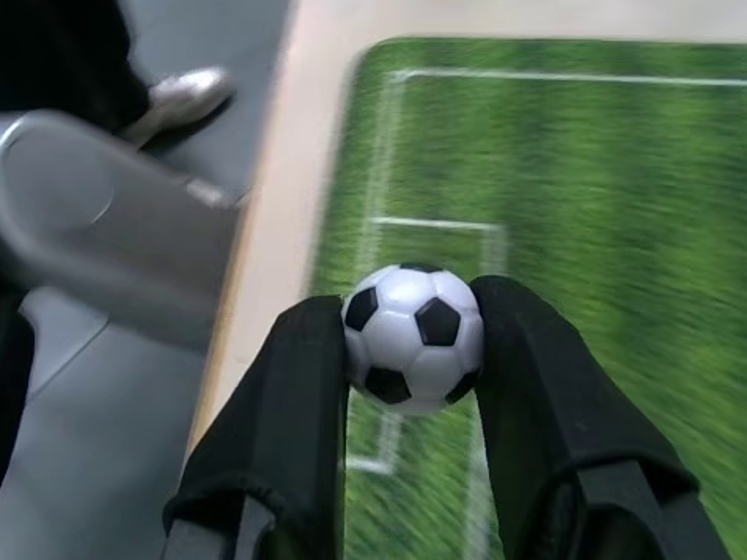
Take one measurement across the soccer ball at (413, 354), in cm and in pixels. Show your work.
Physical size ≈ 2.0 cm
Edges: (413, 268), (413, 412)
Apparent size = 412 - 268 = 144 px
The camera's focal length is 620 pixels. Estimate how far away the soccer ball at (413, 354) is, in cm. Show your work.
Distance = focal length × physical size / apparent size = 620 × 2.0 / 144 = 8.6 cm
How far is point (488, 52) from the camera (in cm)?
17.1
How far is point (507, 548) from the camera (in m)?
0.073
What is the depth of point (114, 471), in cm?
78.8
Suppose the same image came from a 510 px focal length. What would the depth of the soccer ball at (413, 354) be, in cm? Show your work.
Distance = focal length × physical size / apparent size = 510 × 2.0 / 144 = 7.1 cm
